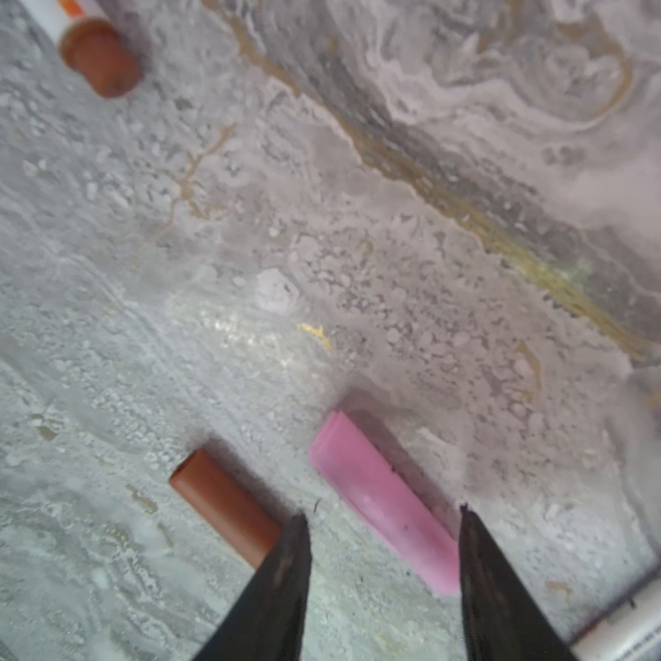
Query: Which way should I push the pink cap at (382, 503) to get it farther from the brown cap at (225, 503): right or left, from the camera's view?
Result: Right
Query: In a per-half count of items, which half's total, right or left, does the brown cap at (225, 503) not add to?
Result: Right
